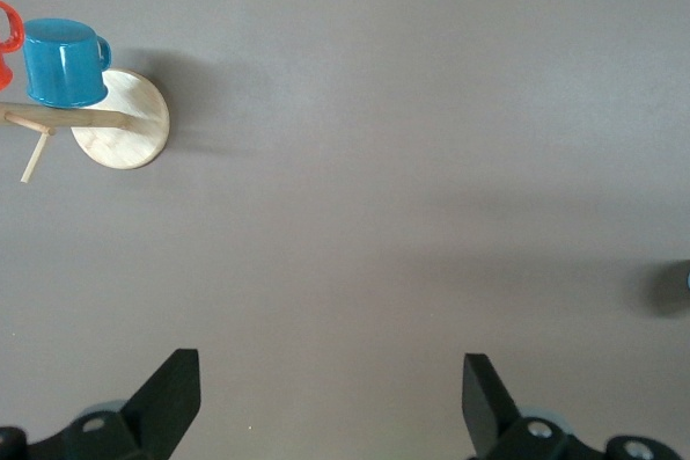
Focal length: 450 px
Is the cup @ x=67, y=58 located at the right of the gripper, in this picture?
no
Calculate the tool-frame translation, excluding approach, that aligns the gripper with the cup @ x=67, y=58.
To center the cup @ x=67, y=58 on the tool axis, the gripper moves 11.1 inches left and 7.3 inches up.
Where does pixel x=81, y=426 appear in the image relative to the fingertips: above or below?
In the image, pixel x=81, y=426 is below the fingertips.
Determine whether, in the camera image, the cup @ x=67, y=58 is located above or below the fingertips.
In the camera image, the cup @ x=67, y=58 is above the fingertips.
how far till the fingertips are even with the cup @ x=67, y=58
The approach depth from the fingertips to the cup @ x=67, y=58 is about 11.6 inches.
